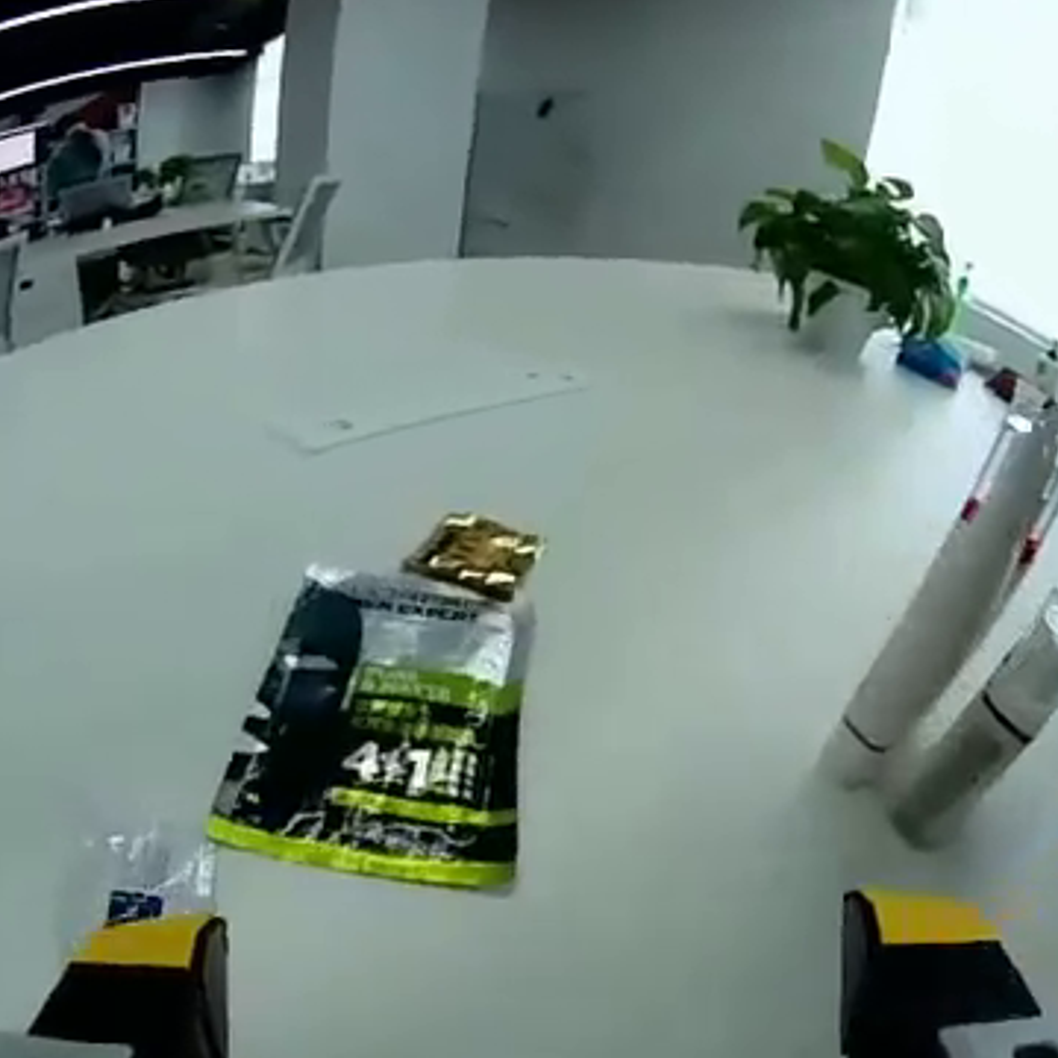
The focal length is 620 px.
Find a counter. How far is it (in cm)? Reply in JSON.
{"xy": [545, 1035], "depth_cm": 16.8}
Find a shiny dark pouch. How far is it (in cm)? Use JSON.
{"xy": [380, 733], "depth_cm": 24.4}
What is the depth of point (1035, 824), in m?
0.237
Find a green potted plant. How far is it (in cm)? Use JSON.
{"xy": [859, 239], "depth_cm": 70.7}
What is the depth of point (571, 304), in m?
0.812
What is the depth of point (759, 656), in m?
0.310
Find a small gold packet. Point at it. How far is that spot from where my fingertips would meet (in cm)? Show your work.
Where the fingertips would meet: pixel (514, 859), depth ≈ 12.4 cm
Small gold packet: pixel (471, 553), depth ≈ 34.0 cm
Ahead = object depth - fingertip depth = 34.0 - 12.4 = 21.6 cm
Right of the fingertips ≈ -2.7 cm
Down from the fingertips ≈ -8.6 cm
Total distance = √(ahead² + right² + down²) = √(21.6² + (-2.7)² + (-8.6)²) = 23.4 cm
